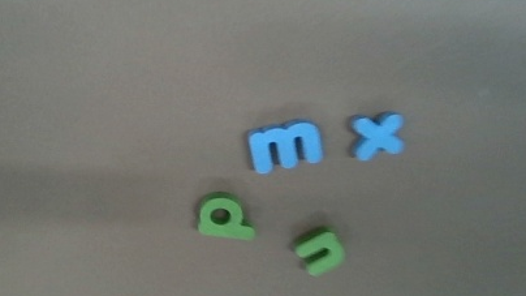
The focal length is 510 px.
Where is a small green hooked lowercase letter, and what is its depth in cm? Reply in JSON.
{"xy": [220, 211], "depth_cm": 28.8}
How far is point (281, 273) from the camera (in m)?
0.303
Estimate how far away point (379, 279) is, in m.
0.305
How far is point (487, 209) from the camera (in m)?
0.289
